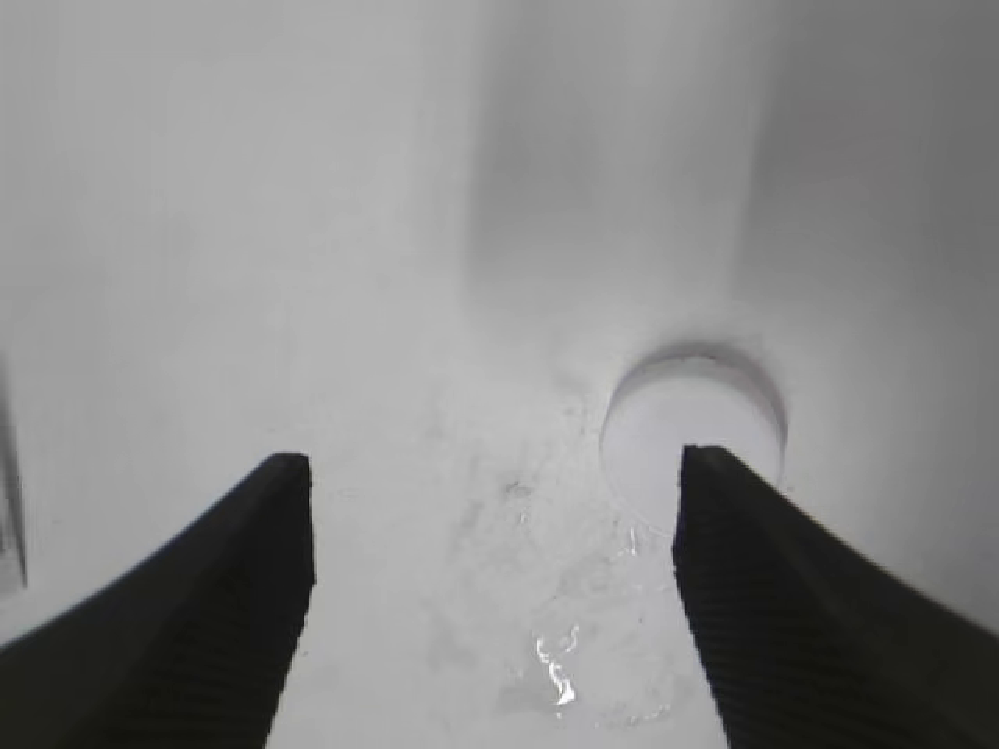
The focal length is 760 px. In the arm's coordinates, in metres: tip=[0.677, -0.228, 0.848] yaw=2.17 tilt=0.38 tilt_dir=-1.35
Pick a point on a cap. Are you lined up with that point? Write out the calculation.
Cap: pixel (693, 422)
Going straight down, the gripper lands at: (588, 376)
Offset right in the image ≈ 0.025 m
Offset up in the image ≈ -0.008 m
Image right, in the arm's axes = (cos(yaw), sin(yaw)) = (cos(2.17), sin(2.17)) = (-0.564, 0.826)
Image up, in the arm's axes = (-sin(yaw), cos(yaw)) = (-0.826, -0.564)
Move = offset right × image right + offset up × image up = 0.025 × (-0.564, 0.826) + (-0.008) × (-0.826, -0.564) = (-0.007, 0.025) m
Goal = tip + move = (0.677, -0.228) + (-0.007, 0.025) = (0.670, -0.203) m
Length of the move = √((-0.007)² + 0.025²) = 0.026 m
Lined up (within 0.02 m)? 0.026 ≥ 0.02, so no
